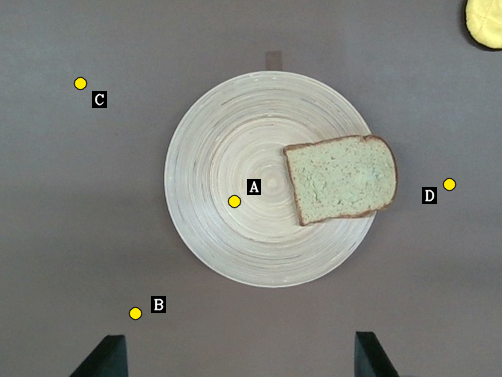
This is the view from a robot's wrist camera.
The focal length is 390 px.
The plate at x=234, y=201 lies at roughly 22.4in from the camera.
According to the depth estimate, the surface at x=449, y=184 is 21.7in from the camera.
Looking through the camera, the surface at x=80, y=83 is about 22.3in away.
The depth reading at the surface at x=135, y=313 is 24.1in.
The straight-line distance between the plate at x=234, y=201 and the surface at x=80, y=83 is 11.0in.
